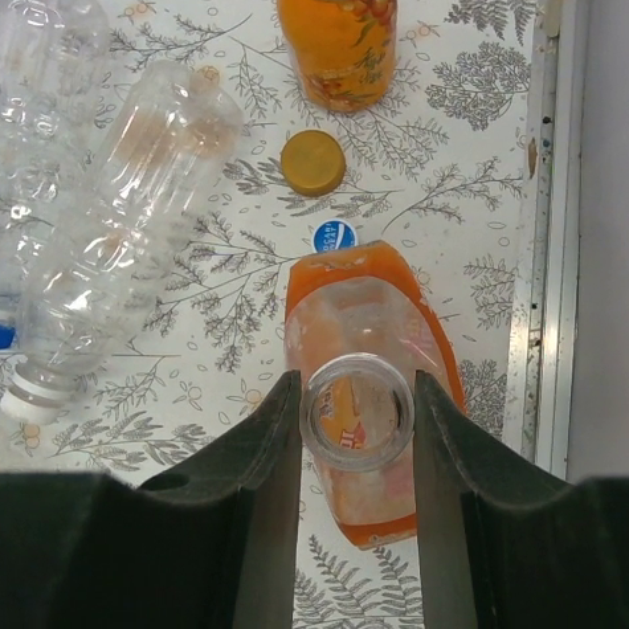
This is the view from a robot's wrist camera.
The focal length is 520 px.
Input: Would the white cap at 15,407 appear on the left or right if this photo were shown mirrored?
Output: Right
Input: To slide the white cap at 15,407 to the nearest side edge of the photo, which way should it move, left or right?
Output: Left
